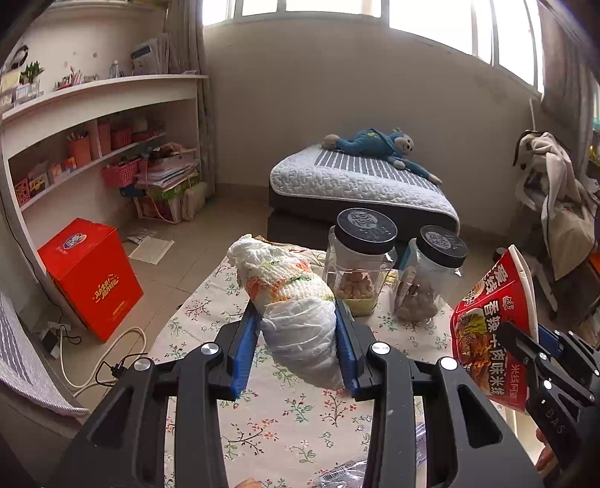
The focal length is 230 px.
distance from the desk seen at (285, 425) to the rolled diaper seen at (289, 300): 24.8 cm
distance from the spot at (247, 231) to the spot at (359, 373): 103.2 cm
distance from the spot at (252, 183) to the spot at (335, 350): 129.3 cm
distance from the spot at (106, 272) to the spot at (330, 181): 71.3 cm
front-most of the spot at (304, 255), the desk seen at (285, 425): the desk seen at (285, 425)
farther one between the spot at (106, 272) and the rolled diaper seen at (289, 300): the spot at (106, 272)
